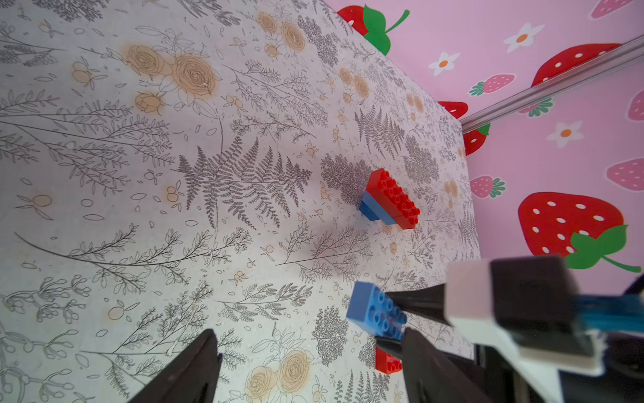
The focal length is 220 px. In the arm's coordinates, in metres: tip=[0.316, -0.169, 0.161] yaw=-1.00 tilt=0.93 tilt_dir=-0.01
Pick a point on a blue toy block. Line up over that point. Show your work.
Blue toy block: pixel (379, 316)
Where the gripper would land: (220, 303)
Offset right in the picture ≈ 0.099 m
Offset up in the picture ≈ -0.007 m
Picture right, in the arm's axes = (cos(yaw), sin(yaw)) = (cos(-1.00), sin(-1.00)) = (0.540, -0.841)
Picture up, in the arm's axes = (-sin(yaw), cos(yaw)) = (0.841, 0.540)
Move = offset right · picture right + offset up · picture up = 0.099 · (0.540, -0.841) + (-0.007) · (0.841, 0.540) = (0.048, -0.087) m
New position = tip + move = (0.316, -0.169) + (0.048, -0.087) = (0.364, -0.256) m
Length of the move = √(0.048² + (-0.087)²) = 0.099 m
Lined up to begin with (within 0.02 m)? 0.099 ≥ 0.02, so no
